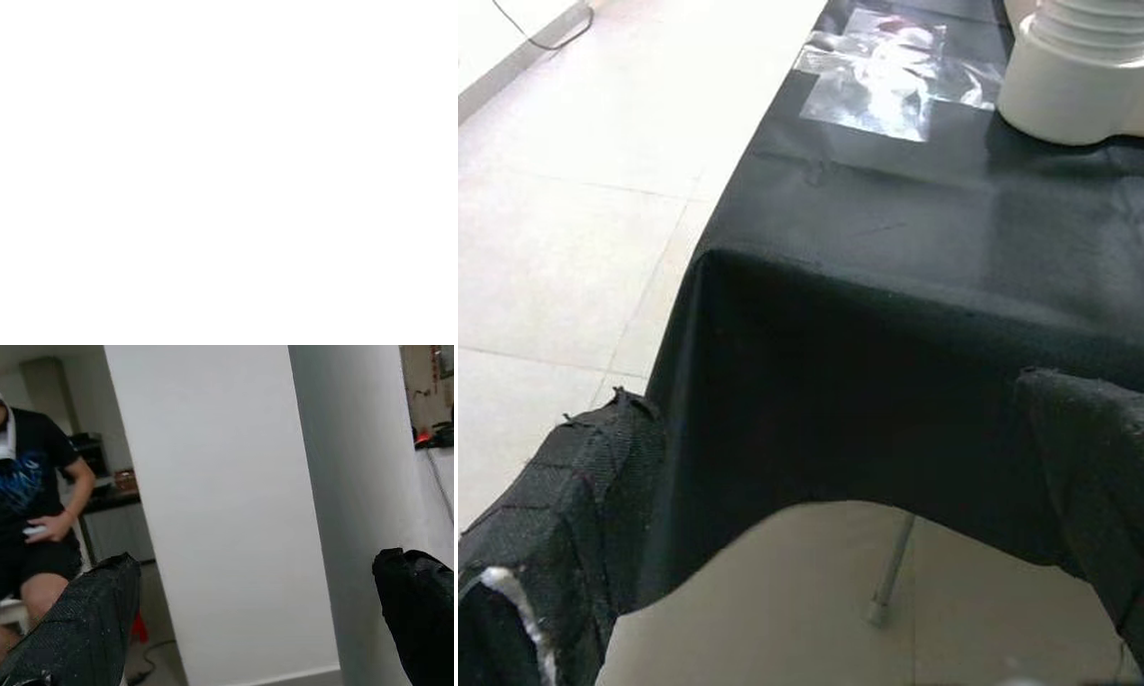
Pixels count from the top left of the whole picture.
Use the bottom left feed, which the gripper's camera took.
From where the picture was taken, the surface at (380, 374) is about ten centimetres away.
From where the picture was taken, the surface at (57, 577) is about ninety-eight centimetres away.
From where the picture was taken, the surface at (391, 639) is about ten centimetres away.
From where the picture was taken, the seated person at (0, 497) is about one hundred one centimetres away.
From where the picture was taken, the surface at (418, 567) is about eight centimetres away.
From where the picture was taken, the surface at (86, 483) is about one hundred fifteen centimetres away.
The estimated depth of the surface at (130, 598) from the camera is nine centimetres.
The surface at (418, 567) and the seated person at (0, 497) are one hundred fifteen centimetres apart.
